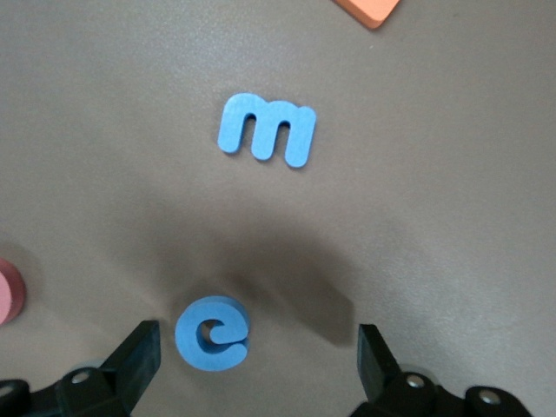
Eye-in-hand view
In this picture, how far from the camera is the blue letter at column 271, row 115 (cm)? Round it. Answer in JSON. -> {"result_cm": 13}
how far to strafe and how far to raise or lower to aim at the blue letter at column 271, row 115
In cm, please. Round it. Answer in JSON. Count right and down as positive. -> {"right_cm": 1, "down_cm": -10}
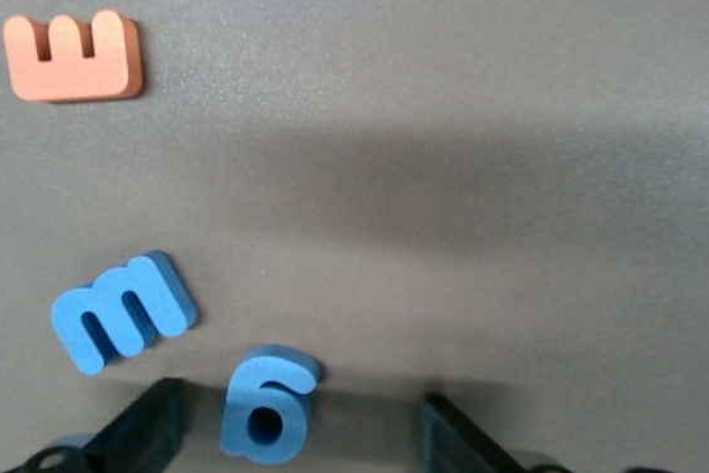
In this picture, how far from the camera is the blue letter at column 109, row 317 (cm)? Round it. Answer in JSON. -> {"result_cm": 13}
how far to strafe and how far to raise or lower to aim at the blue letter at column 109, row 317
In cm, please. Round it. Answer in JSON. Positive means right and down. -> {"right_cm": -5, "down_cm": -4}
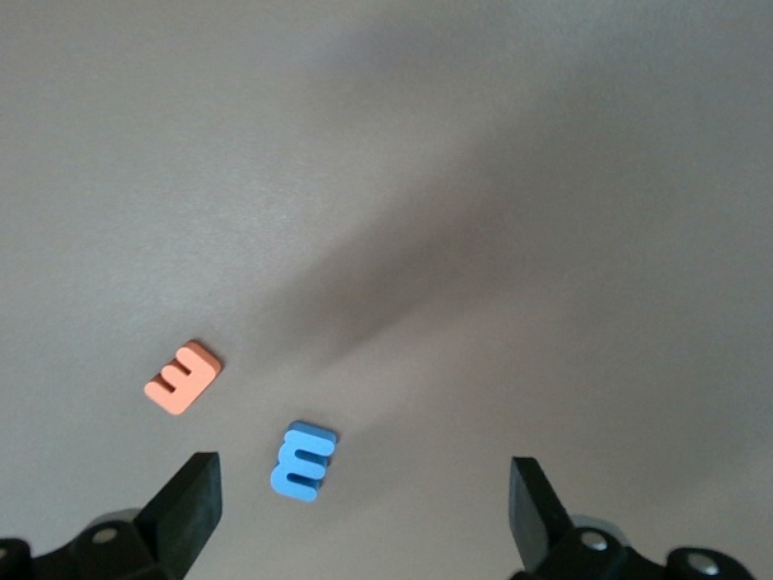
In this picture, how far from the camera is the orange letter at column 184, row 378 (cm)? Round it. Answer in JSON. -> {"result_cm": 22}
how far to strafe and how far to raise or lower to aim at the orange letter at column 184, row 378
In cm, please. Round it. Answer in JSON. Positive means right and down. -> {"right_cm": -9, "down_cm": -2}
